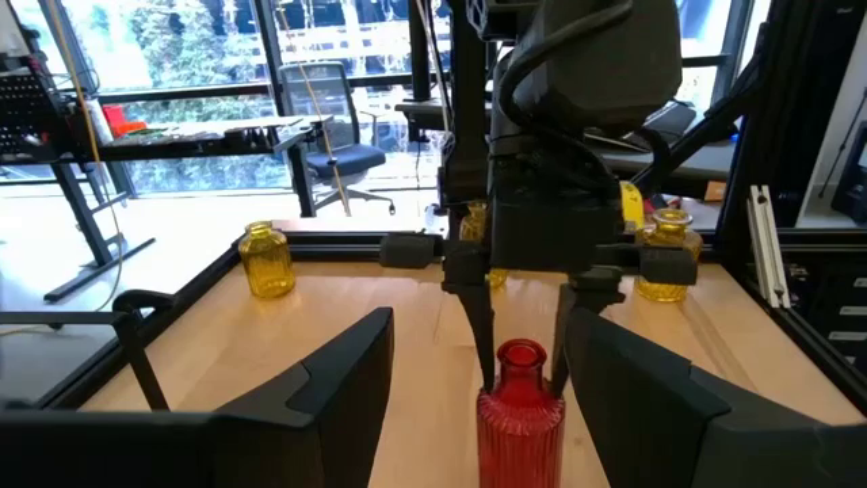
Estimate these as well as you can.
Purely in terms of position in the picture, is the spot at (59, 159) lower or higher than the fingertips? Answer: higher
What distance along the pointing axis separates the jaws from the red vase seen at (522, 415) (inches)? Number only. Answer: 4.8
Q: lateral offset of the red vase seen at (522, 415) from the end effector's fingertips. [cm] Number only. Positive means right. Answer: 4.2
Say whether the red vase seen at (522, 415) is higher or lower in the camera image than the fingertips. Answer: lower
